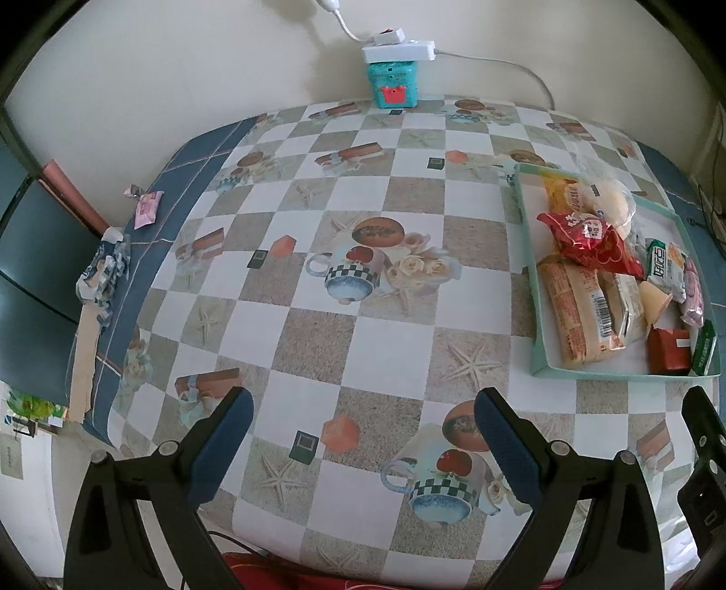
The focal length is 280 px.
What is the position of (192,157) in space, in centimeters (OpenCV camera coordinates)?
(-38.7, -35.4, 47.9)

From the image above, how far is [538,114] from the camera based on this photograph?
0.323 m

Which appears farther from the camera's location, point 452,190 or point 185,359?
point 452,190

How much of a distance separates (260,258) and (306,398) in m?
0.164

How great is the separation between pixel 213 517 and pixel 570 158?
0.614m

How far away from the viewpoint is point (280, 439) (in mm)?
205

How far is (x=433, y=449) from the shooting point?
18.3 cm

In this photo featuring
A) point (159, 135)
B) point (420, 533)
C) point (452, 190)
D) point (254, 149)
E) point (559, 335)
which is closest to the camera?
point (420, 533)

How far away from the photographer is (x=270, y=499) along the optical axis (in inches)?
7.21

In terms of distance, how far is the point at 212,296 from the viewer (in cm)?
28.4

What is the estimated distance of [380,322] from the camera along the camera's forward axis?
9.18 inches

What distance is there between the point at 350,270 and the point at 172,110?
0.716 m

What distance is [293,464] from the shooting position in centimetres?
19.4

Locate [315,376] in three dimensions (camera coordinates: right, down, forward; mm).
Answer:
(-38, 53, 224)

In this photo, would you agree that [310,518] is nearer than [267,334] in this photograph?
Yes

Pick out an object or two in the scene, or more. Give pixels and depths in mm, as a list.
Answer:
- pink wrapper (147, 208): 378 mm

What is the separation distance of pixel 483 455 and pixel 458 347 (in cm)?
8.8

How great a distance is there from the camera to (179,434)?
0.223m
